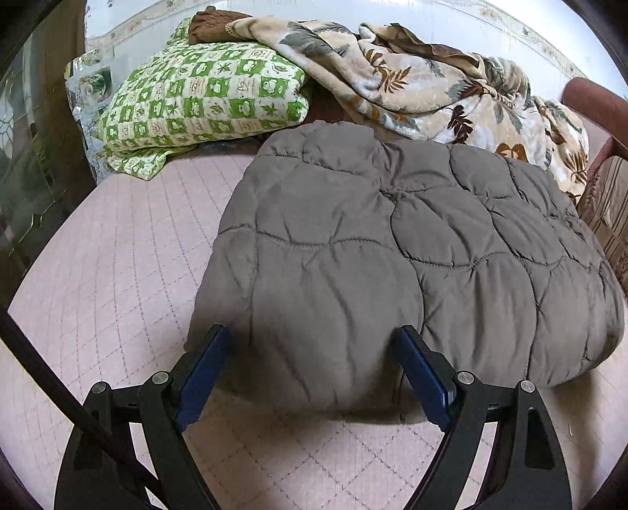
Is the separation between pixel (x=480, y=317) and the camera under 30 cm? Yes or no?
yes
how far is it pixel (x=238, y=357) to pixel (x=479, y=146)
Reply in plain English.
It's about 54.1 cm.
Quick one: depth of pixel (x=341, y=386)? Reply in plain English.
About 10.9 cm.
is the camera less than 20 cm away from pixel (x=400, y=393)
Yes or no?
yes
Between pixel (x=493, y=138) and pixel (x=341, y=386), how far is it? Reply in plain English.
Close to 54.7 cm.
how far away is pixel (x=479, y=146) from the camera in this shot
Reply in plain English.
The depth is 36.9 cm.
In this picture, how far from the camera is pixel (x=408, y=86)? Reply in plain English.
36.4 cm from the camera.
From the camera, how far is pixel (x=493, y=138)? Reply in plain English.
35.5 cm from the camera.
